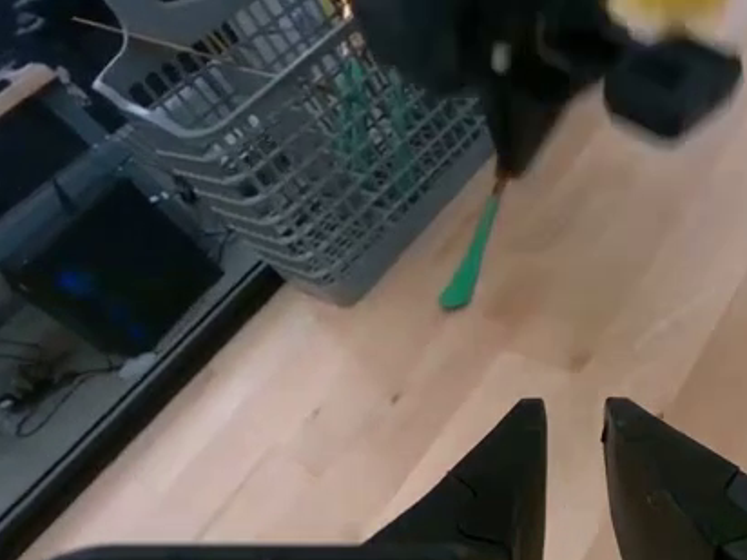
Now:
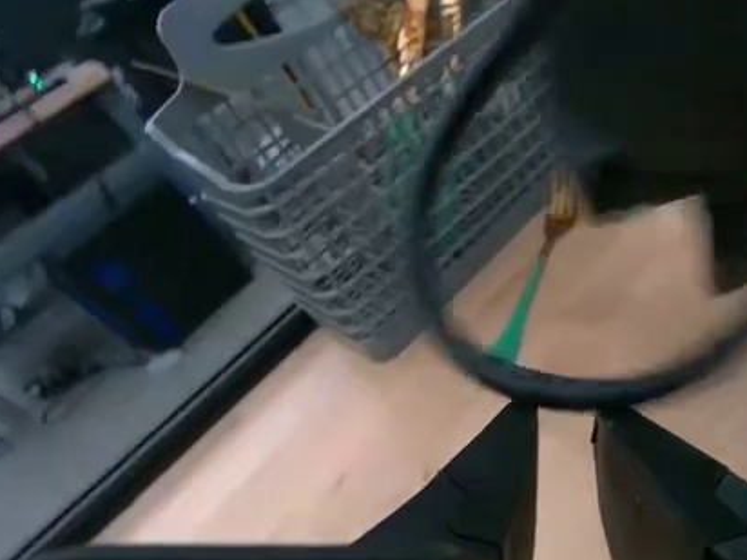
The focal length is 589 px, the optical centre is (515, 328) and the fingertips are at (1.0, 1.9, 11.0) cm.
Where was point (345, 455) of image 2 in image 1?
[315, 396]
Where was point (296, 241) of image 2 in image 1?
[252, 186]
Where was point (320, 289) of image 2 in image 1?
[280, 234]
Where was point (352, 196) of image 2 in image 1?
[304, 141]
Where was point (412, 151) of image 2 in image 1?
[358, 99]
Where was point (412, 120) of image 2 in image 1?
[357, 66]
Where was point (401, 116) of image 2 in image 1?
[346, 62]
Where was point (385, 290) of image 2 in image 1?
[345, 233]
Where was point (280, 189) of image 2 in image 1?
[232, 132]
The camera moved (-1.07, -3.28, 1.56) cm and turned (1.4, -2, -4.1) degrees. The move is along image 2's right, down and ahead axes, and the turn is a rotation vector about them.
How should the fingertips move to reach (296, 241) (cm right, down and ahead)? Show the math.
In image 1: (252, 186)
Lens distortion: small
With the camera's turn undone = (252, 186) rotated by (-1.4, 2, 4.1) degrees = (288, 186)
Shift in y = 186 - 241 = -55 px
Pixels from centre = 186 - 328 = -142 px
Depth = (focal length × move down - pixels from centre × move ahead) / shift = (589 × (-3.28) - (-142) × 1.56) / (-55) = (-1931.92 - (-221.52)) / (-55) = -1710.4 / (-55) = 31.1 cm
Right of the camera = (x - centre x) × depth / focal length = (296 - 515) × 31.1 / 589 = -11.6 cm
Down from the camera = (y - centre y) × depth / focal length = (241 - 328) × 31.1 / 589 = -4.6 cm
Offset = (right, down, depth) - fingertips = (-11.6, -4.6, 31.1) - (1.0, 1.9, 11.0) = (-12.6, -6.5, 20.1) cm
Would closing now pinch that exact spot? no
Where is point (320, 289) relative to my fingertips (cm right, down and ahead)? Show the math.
In image 1: (280, 234)
Lens distortion: small
With the camera's turn undone = (280, 234) rotated by (-1.4, 2, 4.1) degrees = (311, 234)
Shift in y = 234 - 289 = -55 px
Pixels from centre = 234 - 328 = -94 px
Depth = (focal length × move down - pixels from centre × move ahead) / shift = (589 × (-3.28) - (-94) × 1.56) / (-55) = (-1931.92 - (-146.64)) / (-55) = -1785.28 / (-55) = 32.5 cm
Right of the camera = (x - centre x) × depth / focal length = (320 - 515) × 32.5 / 589 = -10.8 cm
Down from the camera = (y - centre y) × depth / focal length = (289 - 328) × 32.5 / 589 = -2.2 cm
Offset = (right, down, depth) - fingertips = (-10.8, -2.2, 32.5) - (1.0, 1.9, 11.0) = (-11.8, -4.1, 21.5) cm
Would closing now pinch that exact spot? no
